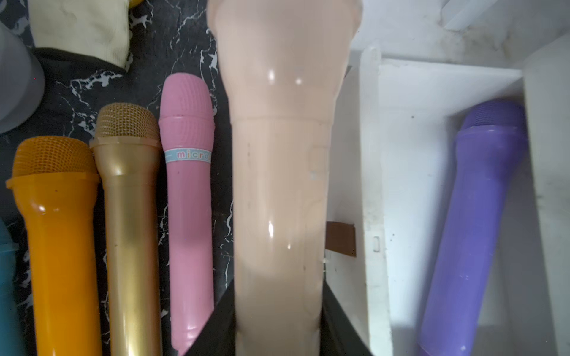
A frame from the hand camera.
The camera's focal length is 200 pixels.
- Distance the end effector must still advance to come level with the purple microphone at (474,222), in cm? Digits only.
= 6.7
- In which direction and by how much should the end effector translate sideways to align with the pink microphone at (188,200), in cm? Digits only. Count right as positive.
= -7.3
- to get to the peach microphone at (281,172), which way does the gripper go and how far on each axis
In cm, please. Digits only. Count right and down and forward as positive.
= 0.1, -6.0, -0.7
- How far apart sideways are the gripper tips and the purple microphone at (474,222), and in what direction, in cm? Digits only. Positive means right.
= 16.1
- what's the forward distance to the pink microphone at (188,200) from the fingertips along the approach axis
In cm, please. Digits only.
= 7.2
